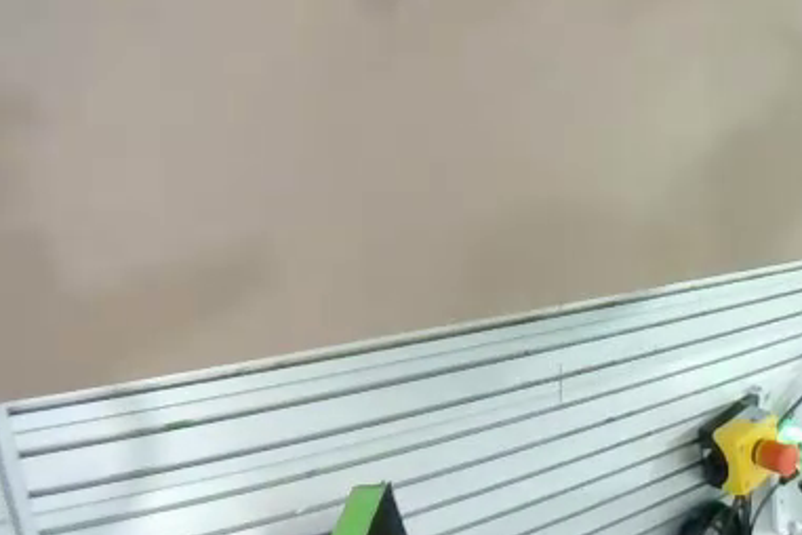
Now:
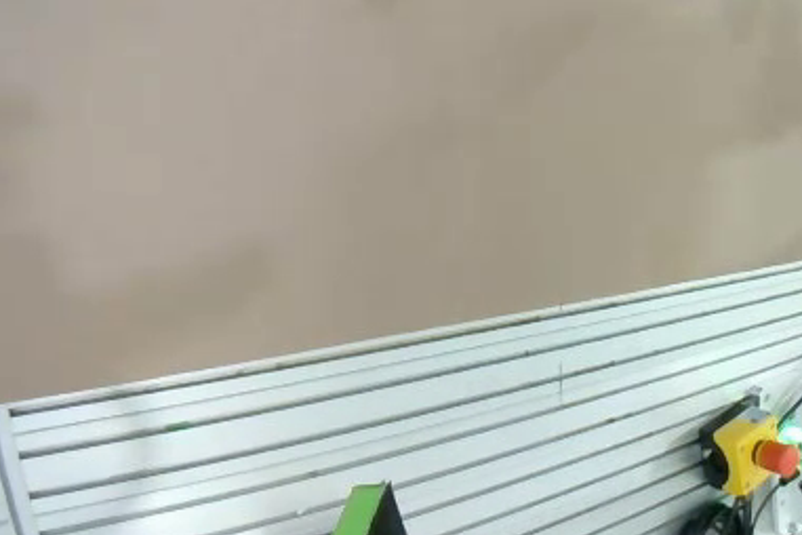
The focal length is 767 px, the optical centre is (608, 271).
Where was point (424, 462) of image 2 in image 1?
[422, 461]
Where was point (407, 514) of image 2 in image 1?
[406, 514]
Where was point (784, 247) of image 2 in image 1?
[784, 247]
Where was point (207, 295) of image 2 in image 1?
[205, 295]
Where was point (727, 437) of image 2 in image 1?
[726, 436]
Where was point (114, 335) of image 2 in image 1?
[112, 335]
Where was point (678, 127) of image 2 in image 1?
[679, 126]
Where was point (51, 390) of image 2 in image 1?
[49, 390]
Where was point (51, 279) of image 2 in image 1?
[49, 278]
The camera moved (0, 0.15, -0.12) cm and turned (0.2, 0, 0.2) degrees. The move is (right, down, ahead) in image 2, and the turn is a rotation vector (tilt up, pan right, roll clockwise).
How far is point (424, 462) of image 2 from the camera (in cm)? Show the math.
Same point in image 1: (422, 461)
Lens distortion: too large to triangulate
Depth ≈ 62.5 cm
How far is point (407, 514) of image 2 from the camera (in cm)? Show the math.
Same point in image 1: (406, 514)
Lens distortion: too large to triangulate
Depth ≈ 61.9 cm
